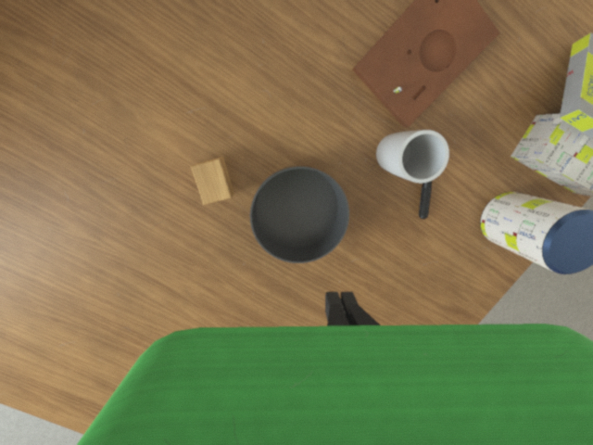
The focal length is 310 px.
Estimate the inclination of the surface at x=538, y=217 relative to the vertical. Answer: 0 degrees
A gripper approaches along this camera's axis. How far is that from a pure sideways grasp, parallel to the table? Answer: 73 degrees
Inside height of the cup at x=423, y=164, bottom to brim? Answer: 8 cm
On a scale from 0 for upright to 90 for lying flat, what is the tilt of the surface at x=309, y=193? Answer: 90 degrees
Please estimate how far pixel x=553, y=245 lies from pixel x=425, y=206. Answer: 14 cm
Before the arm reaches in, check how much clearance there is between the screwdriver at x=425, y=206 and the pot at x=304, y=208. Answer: 11 cm
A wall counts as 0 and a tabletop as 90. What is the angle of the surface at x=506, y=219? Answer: 0 degrees
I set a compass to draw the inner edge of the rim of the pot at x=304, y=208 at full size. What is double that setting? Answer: 11 cm
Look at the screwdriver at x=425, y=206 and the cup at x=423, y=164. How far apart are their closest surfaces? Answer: 2 cm
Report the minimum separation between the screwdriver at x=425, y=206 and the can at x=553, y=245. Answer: 8 cm
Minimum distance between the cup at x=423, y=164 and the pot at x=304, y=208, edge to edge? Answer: 6 cm
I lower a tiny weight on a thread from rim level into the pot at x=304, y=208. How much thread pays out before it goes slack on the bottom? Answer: 4 cm
